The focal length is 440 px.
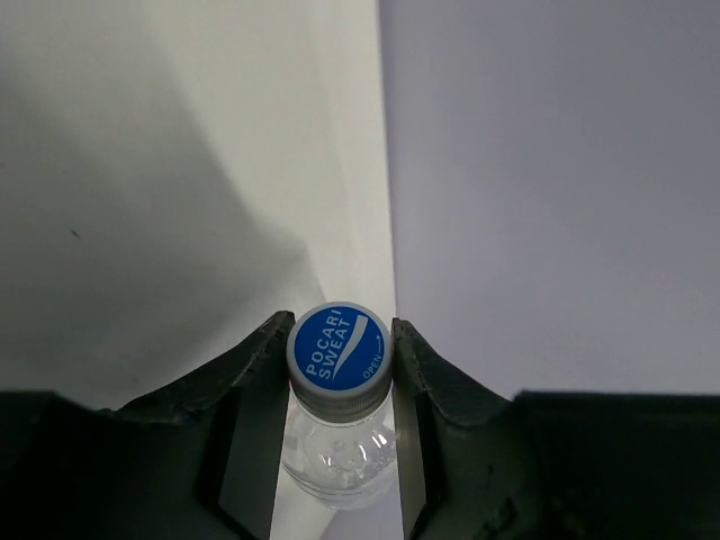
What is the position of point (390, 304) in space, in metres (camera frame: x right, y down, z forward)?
(0.023, 0.023, 0.336)

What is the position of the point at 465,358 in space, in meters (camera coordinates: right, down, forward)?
(0.086, 0.069, 0.362)

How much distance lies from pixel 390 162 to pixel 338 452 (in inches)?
4.96

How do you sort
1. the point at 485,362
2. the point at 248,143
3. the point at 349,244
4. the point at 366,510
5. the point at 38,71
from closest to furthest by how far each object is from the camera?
the point at 38,71 → the point at 248,143 → the point at 349,244 → the point at 485,362 → the point at 366,510

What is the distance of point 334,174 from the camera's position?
16.5 cm

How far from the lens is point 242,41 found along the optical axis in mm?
100

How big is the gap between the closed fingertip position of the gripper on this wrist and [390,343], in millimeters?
32

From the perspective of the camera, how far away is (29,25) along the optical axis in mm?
63

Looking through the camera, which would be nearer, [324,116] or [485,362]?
[324,116]

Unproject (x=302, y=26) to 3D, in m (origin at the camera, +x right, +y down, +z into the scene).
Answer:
(-0.015, -0.064, 0.114)

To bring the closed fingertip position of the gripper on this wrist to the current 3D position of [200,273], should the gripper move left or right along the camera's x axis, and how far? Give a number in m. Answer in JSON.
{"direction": "left", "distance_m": 0.038}

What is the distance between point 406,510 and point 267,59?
0.359 ft

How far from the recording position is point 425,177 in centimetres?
20.0

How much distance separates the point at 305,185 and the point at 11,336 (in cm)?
9.2

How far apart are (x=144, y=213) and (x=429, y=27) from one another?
105 millimetres

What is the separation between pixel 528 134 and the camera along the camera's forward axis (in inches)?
6.09

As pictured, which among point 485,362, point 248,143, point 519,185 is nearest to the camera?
point 248,143

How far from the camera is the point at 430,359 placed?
0.337ft

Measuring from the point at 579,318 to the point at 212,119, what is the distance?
205mm

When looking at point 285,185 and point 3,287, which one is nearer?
point 3,287

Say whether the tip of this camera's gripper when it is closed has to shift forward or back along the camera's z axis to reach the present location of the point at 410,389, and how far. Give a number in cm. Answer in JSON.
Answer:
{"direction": "back", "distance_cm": 6.1}

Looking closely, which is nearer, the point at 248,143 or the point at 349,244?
the point at 248,143

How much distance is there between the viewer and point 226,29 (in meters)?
0.10

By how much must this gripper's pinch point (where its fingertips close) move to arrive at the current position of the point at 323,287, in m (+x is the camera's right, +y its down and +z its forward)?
(-0.011, -0.010, 0.056)

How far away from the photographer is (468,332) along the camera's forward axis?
31.5 centimetres

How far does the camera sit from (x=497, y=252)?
0.717ft

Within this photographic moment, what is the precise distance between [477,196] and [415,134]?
39 mm
